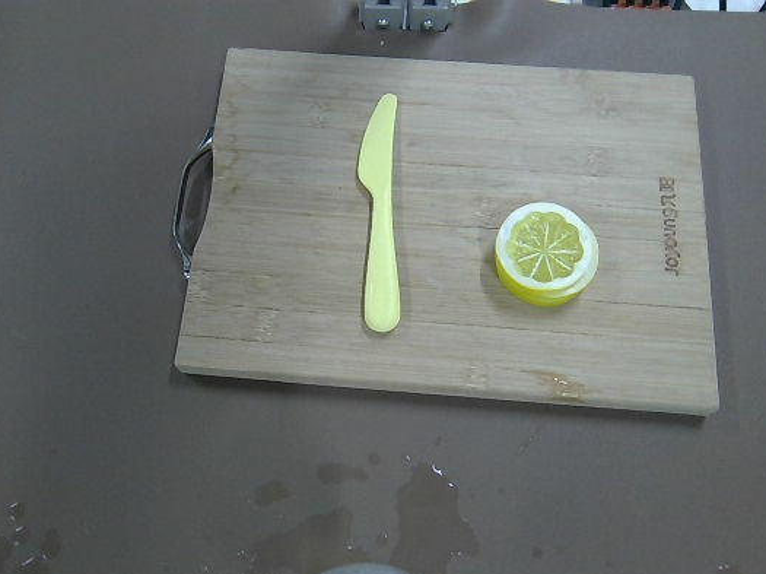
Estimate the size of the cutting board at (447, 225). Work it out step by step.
True size ≈ 32.3 cm
Edge pixels: (209, 207), (706, 246)
Size in pixels = √((706 - 209)² + (246 - 207)²) = 499 px
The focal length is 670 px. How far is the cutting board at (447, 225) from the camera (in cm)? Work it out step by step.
Distance from the camera = focal length · true size / size in pixels = 670 · 32.3 / 499 = 43.4 cm
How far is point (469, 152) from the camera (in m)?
0.456
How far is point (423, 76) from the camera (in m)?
0.475
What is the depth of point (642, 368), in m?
0.409
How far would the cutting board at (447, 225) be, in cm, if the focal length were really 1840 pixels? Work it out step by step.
Distance from the camera = focal length · true size / size in pixels = 1840 · 32.3 / 499 = 119.1 cm
